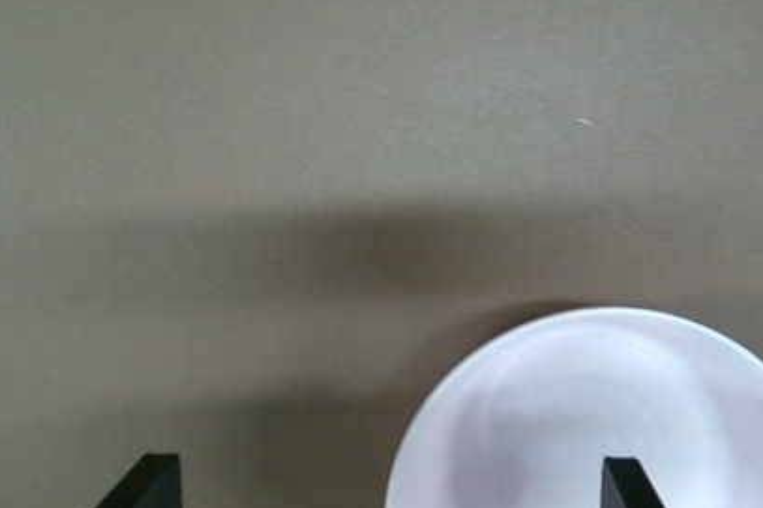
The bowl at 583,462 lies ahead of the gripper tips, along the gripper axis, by 2.6 in.
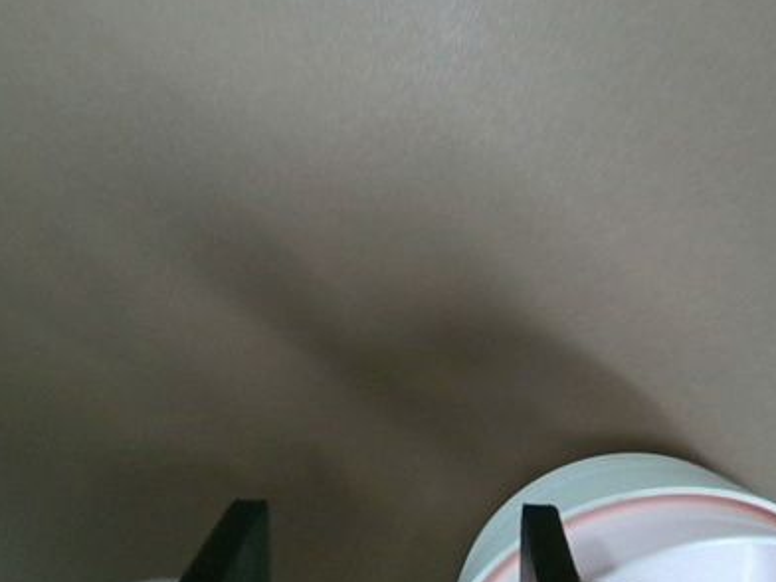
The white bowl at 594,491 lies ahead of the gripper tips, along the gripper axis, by 1.1 in.
